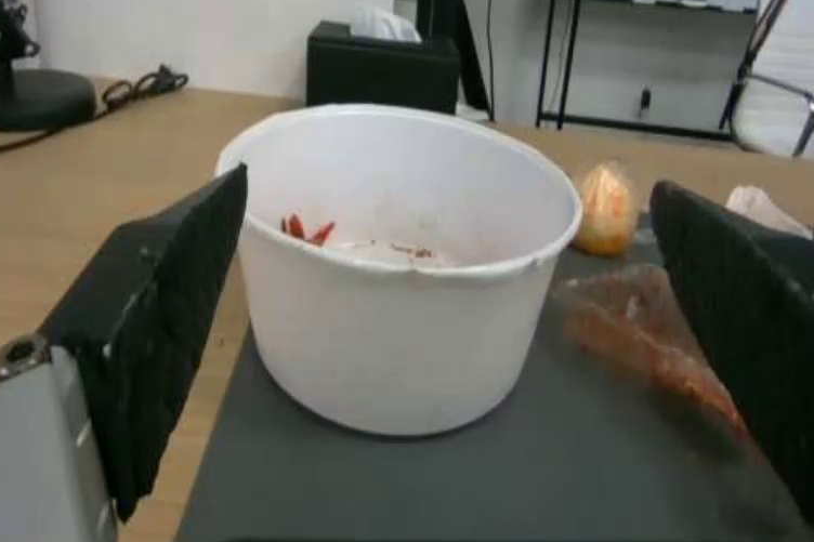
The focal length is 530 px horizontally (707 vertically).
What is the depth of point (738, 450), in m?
0.313
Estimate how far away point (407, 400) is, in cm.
28.0
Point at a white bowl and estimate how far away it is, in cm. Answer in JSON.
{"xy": [394, 341], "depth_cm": 26.2}
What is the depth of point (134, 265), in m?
0.090
